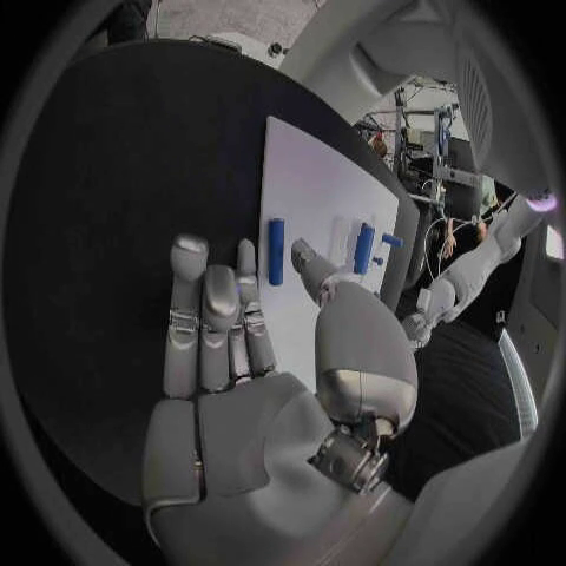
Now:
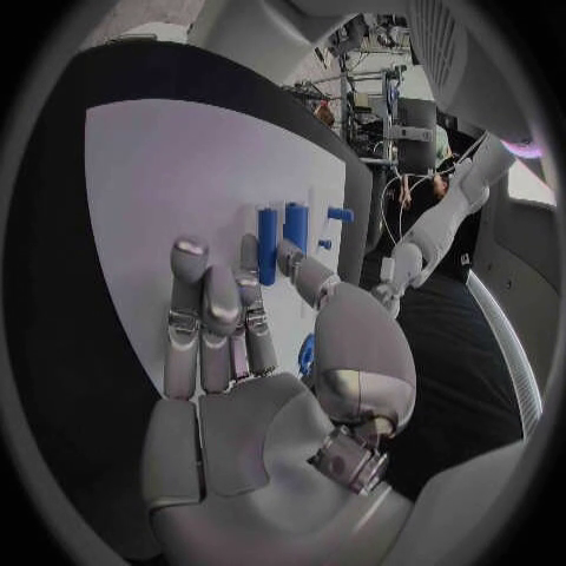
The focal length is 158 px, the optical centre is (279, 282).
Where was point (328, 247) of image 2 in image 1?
[380, 263]
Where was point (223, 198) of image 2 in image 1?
[328, 207]
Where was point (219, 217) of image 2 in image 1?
[324, 218]
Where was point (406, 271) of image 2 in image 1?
[440, 305]
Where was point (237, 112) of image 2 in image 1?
[341, 153]
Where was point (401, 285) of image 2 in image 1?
[434, 317]
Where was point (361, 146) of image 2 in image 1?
[411, 182]
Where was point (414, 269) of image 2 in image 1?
[447, 304]
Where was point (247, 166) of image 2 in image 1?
[342, 190]
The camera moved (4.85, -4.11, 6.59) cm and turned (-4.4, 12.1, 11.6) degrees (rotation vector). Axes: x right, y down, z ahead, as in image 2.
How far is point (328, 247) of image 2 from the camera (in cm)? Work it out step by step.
Match in image 1: (380, 263)
Lens distortion: too large to triangulate
Depth ≈ 22.9 cm
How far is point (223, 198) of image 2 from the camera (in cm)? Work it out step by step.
Match in image 1: (328, 207)
Lens distortion: too large to triangulate
Depth ≈ 11.3 cm
